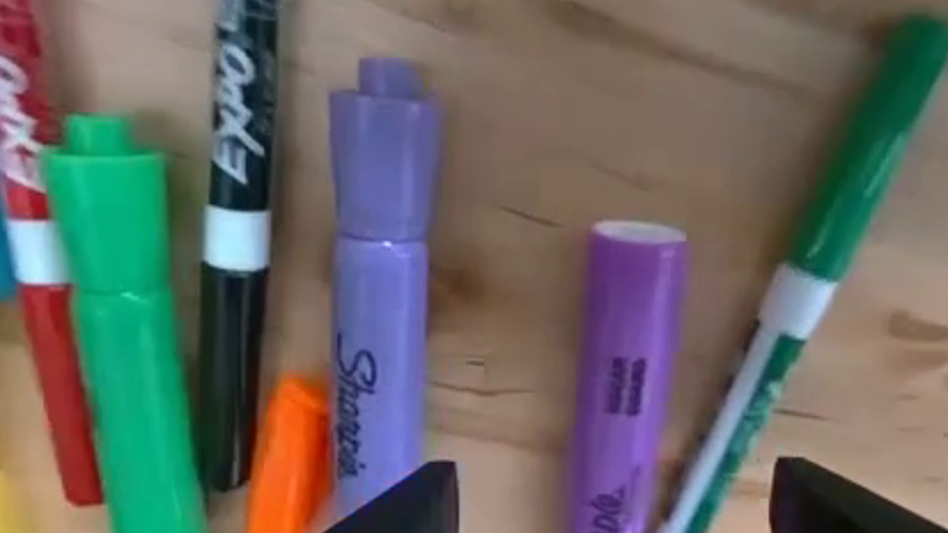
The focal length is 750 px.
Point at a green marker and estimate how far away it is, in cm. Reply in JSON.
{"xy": [923, 37], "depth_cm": 12.5}
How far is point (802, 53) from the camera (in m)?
0.129
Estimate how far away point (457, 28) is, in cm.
12.5
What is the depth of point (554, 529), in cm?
16.5
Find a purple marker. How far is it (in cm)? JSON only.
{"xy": [639, 249], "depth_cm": 13.0}
